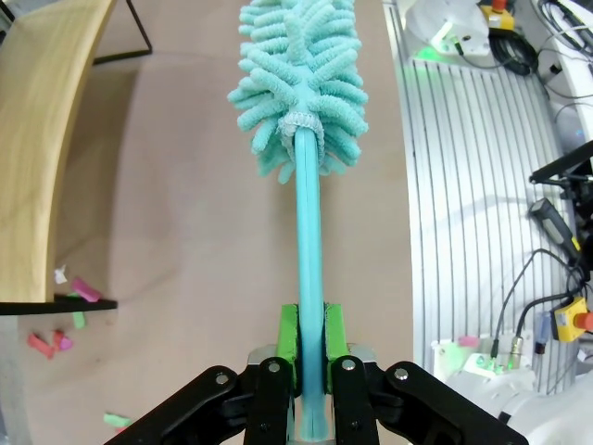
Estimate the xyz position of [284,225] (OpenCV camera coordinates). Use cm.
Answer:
(-2.2, -0.3, 43.1)

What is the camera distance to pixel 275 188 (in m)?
0.438

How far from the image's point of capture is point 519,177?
62.2 cm

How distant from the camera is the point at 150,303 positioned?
1.319ft

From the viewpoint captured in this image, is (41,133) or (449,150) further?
(449,150)

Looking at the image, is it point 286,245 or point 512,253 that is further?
point 512,253

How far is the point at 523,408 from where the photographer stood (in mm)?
335

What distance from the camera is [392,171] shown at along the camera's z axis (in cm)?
45.3

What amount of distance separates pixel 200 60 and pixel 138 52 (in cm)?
11.8

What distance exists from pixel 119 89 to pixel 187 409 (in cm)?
52.5

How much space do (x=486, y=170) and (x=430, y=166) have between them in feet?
0.445

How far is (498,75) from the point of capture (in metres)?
0.668

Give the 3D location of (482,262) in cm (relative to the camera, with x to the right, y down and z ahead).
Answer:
(34.7, 6.7, 58.4)

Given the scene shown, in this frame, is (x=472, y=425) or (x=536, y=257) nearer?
(x=472, y=425)

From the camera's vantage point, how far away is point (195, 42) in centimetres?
47.1

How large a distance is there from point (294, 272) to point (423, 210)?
0.305 m

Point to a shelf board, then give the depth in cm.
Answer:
[45, 140], 26.6 cm

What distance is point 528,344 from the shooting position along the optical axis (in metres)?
0.549
